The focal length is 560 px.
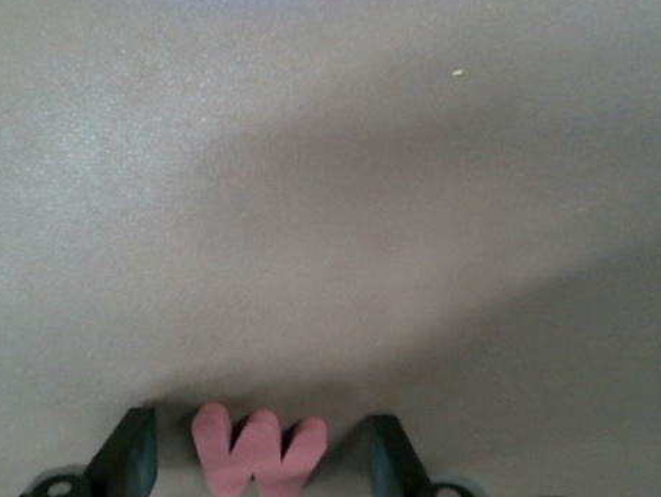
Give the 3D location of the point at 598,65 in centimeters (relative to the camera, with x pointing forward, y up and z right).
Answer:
(13.4, 4.4, 6.4)

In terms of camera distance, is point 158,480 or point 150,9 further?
point 158,480

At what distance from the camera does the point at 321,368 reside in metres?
0.150

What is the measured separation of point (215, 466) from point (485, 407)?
0.074 m

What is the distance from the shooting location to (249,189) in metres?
0.142

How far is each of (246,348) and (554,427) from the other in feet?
0.279

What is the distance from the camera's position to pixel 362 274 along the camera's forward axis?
145 millimetres

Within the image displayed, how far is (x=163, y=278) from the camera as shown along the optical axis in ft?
0.482

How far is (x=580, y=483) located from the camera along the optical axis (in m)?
0.154

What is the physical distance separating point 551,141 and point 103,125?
0.371ft

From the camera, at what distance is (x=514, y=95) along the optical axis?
13.6 cm

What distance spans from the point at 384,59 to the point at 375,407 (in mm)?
91

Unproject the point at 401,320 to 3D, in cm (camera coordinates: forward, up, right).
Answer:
(14.7, -1.9, 1.8)

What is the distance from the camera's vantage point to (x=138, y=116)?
0.457ft

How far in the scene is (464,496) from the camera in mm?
113

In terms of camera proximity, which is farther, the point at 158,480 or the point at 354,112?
the point at 158,480

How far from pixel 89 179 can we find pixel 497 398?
12.3cm

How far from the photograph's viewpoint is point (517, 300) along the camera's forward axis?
0.145m

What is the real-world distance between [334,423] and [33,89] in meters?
0.120

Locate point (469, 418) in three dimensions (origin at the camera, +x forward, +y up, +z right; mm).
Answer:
(152, -46, 37)

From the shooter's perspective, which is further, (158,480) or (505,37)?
(158,480)
